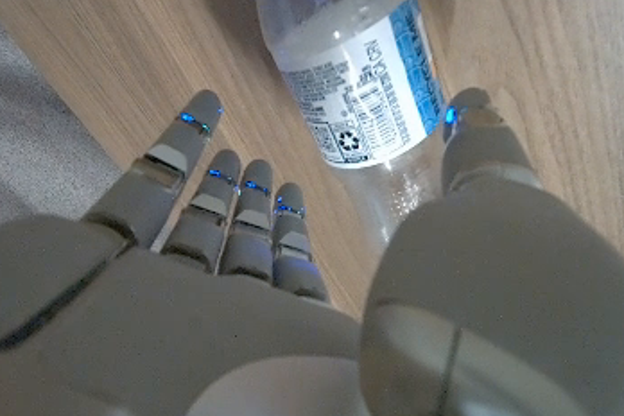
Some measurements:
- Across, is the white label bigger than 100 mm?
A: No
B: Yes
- A
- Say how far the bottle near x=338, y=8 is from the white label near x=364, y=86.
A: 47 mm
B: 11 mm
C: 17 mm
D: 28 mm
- D
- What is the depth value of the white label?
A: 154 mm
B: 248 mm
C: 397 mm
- A
